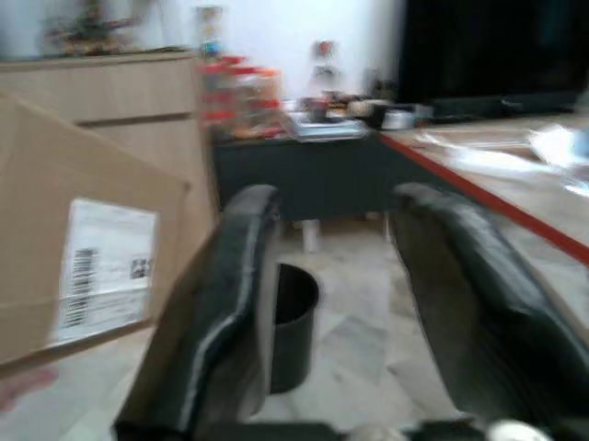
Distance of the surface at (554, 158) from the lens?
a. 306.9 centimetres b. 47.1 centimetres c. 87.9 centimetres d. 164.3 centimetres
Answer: b
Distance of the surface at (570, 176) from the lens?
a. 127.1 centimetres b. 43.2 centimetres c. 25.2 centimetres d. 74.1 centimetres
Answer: b
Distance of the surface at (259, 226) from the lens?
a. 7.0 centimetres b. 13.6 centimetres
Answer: a
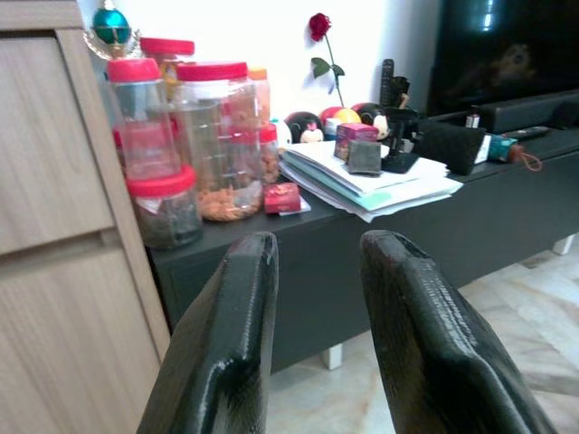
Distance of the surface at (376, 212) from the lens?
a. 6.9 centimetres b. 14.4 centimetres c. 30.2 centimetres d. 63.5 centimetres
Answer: d
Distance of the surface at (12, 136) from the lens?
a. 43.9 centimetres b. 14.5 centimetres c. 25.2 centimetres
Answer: c
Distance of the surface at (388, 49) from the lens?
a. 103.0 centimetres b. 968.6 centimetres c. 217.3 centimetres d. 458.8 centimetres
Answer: a
